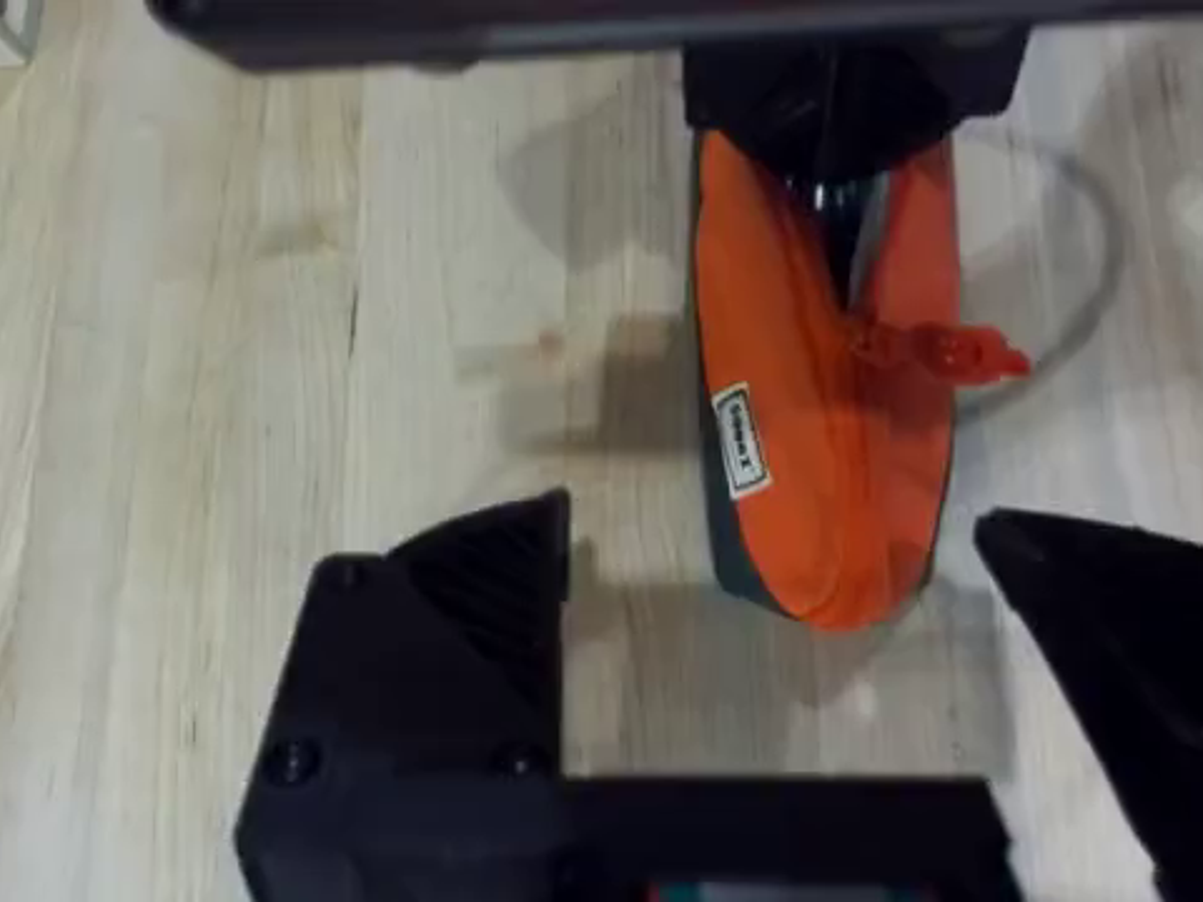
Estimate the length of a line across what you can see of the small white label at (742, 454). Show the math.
Physical span: about 3.6 cm
Edges: (726, 389), (752, 491)
Apparent span = sqrt((752 - 726)^2 + (491 - 389)^2) = 105 px
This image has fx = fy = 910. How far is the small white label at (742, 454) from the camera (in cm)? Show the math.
Distance = focal length * physical span / apparent span = 910 * 3.6 / 105 = 31.2 cm
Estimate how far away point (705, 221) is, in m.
0.33
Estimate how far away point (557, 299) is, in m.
0.38
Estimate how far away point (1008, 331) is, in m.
0.35
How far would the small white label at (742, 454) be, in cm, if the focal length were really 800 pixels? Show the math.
Distance = focal length * physical span / apparent span = 800 * 3.6 / 105 = 27.4 cm
